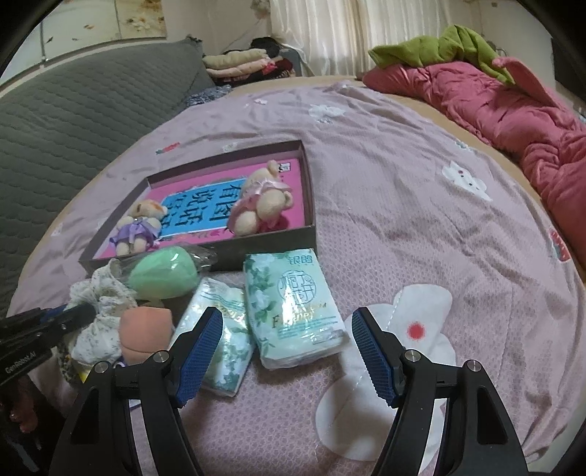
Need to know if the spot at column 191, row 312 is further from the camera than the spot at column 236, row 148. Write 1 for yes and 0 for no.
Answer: 0
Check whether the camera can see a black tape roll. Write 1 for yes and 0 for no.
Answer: 0
